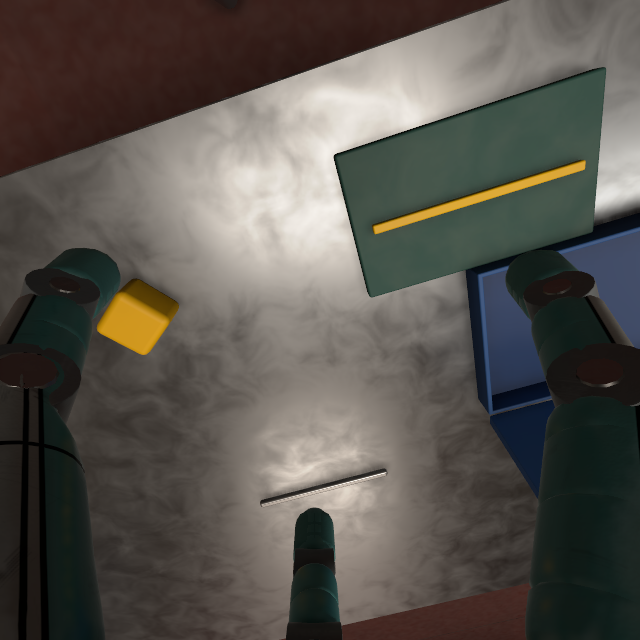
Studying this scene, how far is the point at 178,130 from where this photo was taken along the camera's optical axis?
338 mm

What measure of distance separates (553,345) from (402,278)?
33.5 centimetres

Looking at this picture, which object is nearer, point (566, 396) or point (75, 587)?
point (75, 587)

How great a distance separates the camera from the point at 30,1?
0.876 metres

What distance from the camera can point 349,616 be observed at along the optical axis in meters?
0.813

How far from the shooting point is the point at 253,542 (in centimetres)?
65.4

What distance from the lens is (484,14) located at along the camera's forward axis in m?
0.313

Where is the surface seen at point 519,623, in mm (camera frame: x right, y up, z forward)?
(1532, -2330, 2716)

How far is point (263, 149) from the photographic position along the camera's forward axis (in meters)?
0.350

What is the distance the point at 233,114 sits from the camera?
33.5 cm

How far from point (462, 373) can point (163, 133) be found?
463 mm

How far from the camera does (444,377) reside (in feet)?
1.648

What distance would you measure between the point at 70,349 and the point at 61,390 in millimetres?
14

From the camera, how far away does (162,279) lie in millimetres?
406

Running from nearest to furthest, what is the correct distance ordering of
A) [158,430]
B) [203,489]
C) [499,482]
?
[158,430], [203,489], [499,482]

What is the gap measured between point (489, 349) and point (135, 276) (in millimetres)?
454

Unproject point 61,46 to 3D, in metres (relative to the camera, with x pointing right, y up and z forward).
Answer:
(-0.673, 0.712, 0.921)

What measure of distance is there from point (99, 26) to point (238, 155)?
94.4 centimetres

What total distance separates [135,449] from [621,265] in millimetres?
699

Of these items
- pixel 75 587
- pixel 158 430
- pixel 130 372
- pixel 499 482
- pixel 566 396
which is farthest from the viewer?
pixel 499 482

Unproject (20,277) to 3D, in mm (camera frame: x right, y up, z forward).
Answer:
(-333, 47, 393)

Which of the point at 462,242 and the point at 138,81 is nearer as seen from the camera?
the point at 462,242

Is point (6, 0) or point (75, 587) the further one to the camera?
point (6, 0)
